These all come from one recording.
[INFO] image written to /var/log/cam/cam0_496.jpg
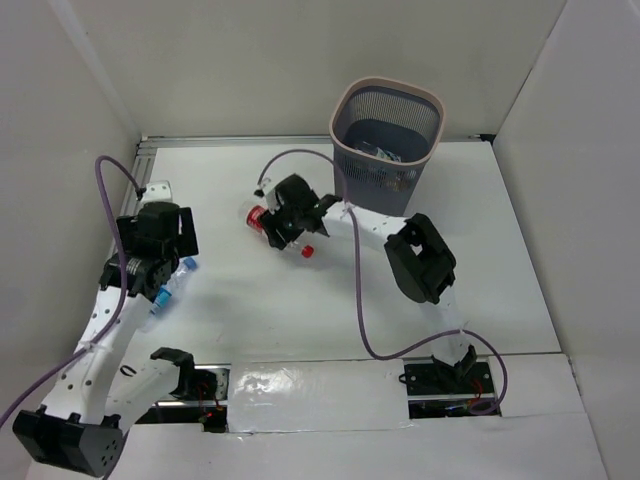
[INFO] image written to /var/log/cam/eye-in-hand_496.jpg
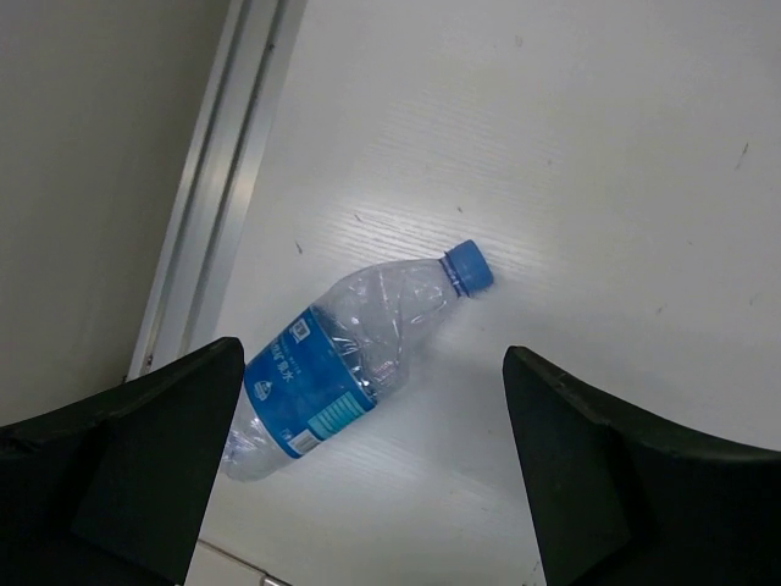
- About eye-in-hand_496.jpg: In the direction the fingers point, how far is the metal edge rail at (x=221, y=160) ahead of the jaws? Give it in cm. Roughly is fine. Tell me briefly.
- Estimated 23 centimeters.
